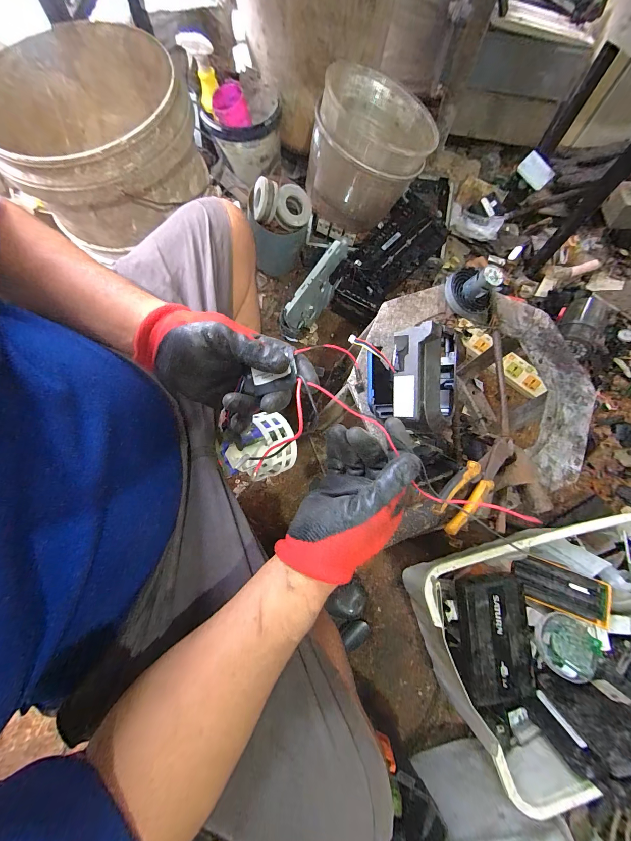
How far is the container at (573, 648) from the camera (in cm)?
50.9
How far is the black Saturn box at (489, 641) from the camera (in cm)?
50.9
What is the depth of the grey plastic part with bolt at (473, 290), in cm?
52.3
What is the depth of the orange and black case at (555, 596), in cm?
55.1
